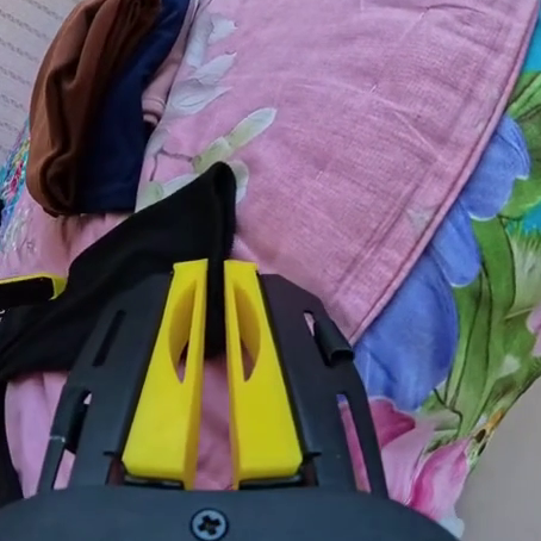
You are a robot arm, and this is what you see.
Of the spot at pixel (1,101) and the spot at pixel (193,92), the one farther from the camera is the spot at pixel (1,101).
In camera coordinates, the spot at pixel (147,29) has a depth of 12.0 inches.
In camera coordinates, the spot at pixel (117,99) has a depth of 11.5 inches.
